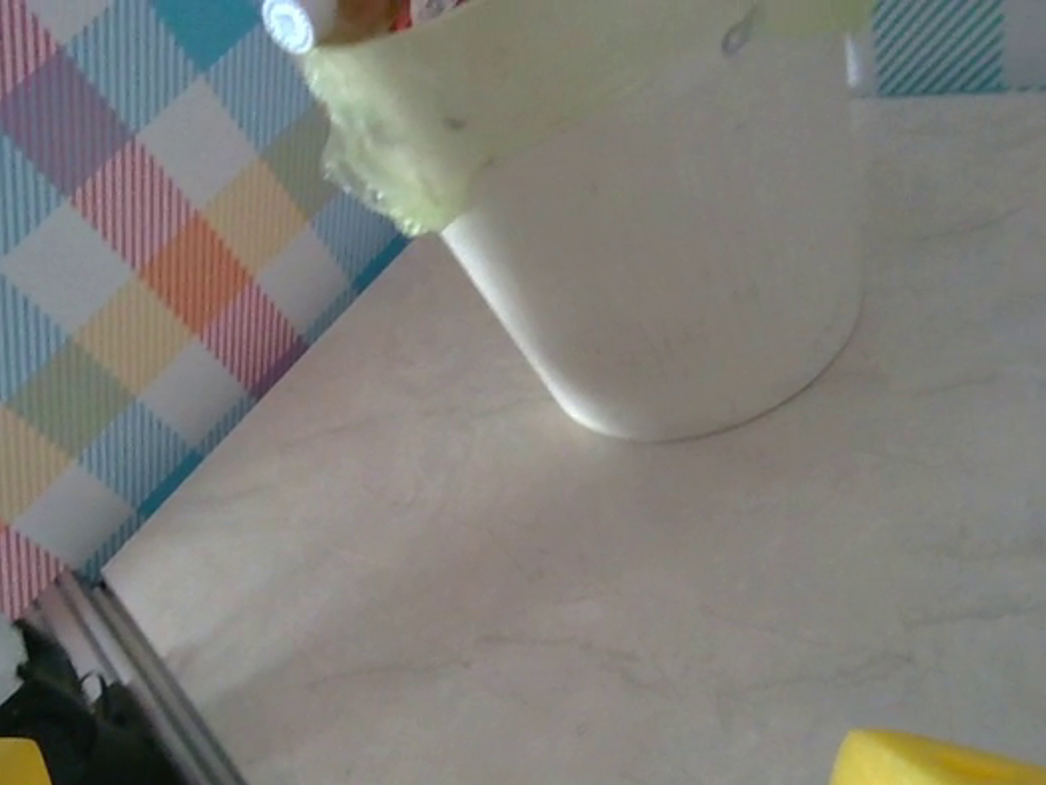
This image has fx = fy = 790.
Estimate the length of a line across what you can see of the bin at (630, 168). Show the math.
Real span ≈ 25.9 cm
Edges: (397, 220), (859, 220)
Span in the image = 859 − 397 = 462 px
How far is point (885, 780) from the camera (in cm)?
8.3
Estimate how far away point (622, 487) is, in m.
0.508
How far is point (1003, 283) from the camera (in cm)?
45.7
